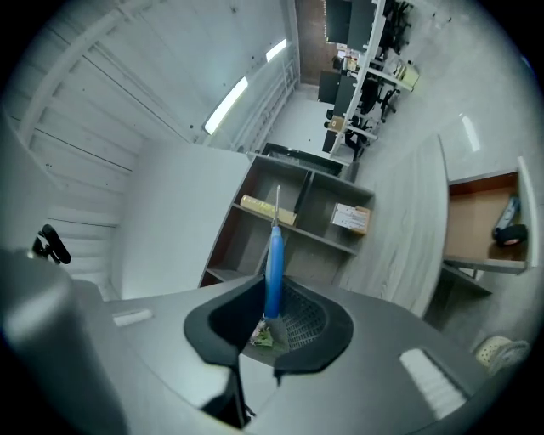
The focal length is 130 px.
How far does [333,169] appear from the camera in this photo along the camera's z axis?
133.85 inches

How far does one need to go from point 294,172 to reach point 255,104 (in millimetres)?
3194

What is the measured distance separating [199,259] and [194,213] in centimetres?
28.5

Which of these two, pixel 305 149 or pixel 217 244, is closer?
pixel 217 244

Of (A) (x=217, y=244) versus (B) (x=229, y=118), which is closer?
(A) (x=217, y=244)

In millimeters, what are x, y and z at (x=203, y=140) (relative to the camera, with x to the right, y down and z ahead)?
(-1103, -1164, 1782)

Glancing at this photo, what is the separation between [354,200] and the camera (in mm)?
572

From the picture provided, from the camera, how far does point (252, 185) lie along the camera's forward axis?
0.64m

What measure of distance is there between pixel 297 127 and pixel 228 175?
3.75m

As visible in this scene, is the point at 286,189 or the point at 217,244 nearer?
the point at 217,244

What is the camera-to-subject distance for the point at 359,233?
0.45 metres

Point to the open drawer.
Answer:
[478, 223]

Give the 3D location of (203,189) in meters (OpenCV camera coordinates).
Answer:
(-0.432, -0.148, 0.753)

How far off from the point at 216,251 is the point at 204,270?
0.342 ft

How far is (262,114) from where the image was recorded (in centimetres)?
303.7

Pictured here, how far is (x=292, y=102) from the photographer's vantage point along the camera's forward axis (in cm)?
357.0

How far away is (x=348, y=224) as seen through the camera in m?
0.47

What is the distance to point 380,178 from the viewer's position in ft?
1.42
